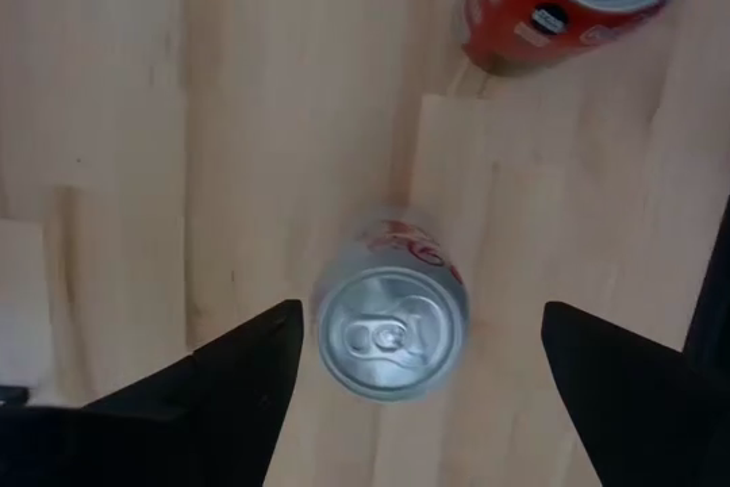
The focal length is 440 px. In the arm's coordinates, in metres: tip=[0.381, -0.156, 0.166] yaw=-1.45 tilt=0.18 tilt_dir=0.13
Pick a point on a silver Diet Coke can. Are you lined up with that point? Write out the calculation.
Silver Diet Coke can: at (394, 321)
Going straight down, the gripper lands at: (416, 279)
Offset right in the image: about -0.008 m
Offset up in the image: about -0.015 m
Image right, in the arm's axes = (cos(yaw), sin(yaw)) = (cos(-1.45), sin(-1.45)) = (0.121, -0.993)
Image up, in the arm's axes = (-sin(yaw), cos(yaw)) = (0.993, 0.121)
Move = offset right * image right + offset up * image up = -0.008 * (0.121, -0.993) + (-0.015) * (0.993, 0.121) = (-0.016, 0.006) m
Goal = tip + move = (0.381, -0.156) + (-0.016, 0.006) = (0.365, -0.150) m
Distance to move = sqrt((-0.016)^2 + 0.006^2) = 0.017 m
Lined up (within 0.02 m)? 0.017 < 0.02, so yes
